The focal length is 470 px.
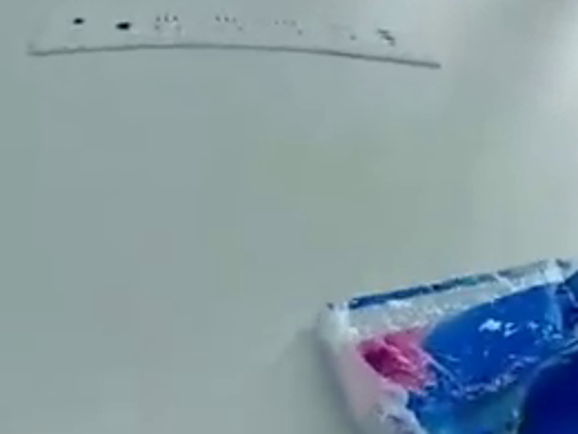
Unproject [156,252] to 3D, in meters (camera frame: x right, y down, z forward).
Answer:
(-0.052, 0.013, 0.178)

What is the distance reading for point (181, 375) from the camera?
0.484ft

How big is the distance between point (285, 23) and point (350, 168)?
0.529 ft

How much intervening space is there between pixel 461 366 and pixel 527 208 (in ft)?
0.52

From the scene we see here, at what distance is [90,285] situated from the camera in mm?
162

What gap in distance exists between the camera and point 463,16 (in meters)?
0.47

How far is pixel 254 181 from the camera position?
0.706 ft

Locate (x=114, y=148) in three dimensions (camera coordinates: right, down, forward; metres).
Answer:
(-0.084, -0.033, 0.211)

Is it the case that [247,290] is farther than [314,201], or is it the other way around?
[314,201]

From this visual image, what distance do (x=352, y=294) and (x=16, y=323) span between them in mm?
131

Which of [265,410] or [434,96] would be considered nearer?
[265,410]

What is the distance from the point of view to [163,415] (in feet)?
0.45

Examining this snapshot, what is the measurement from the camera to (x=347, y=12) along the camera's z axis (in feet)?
1.24

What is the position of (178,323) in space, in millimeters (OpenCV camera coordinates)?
(-40, 36, 160)

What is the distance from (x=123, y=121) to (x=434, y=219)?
0.17m

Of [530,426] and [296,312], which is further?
[296,312]

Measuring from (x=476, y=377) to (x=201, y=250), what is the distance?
0.11 meters

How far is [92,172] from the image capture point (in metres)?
0.20

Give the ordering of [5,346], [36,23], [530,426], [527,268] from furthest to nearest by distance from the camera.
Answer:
[36,23] → [527,268] → [5,346] → [530,426]

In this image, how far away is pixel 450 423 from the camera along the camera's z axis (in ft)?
0.39

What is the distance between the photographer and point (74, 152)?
0.20 metres

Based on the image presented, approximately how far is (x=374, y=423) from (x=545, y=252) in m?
0.17

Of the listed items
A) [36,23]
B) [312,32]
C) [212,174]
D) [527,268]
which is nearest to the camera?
[527,268]
